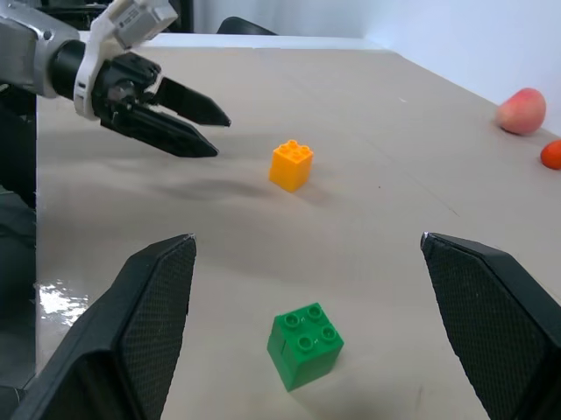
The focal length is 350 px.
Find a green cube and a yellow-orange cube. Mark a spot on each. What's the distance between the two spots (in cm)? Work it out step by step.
Green cube: at (304, 346), depth ≈ 19.1 cm
Yellow-orange cube: at (291, 165), depth ≈ 33.7 cm
Gap in the image plane ≈ 11.8 cm
Depth gap = 33.7 − 19.1 = 14.6 cm
Total distance = √(gap in the image plane² + depth gap²) = √(11.8² + 14.6²) = 18.8 cm
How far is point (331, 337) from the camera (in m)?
0.197
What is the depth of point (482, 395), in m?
0.073
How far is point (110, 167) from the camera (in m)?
0.344
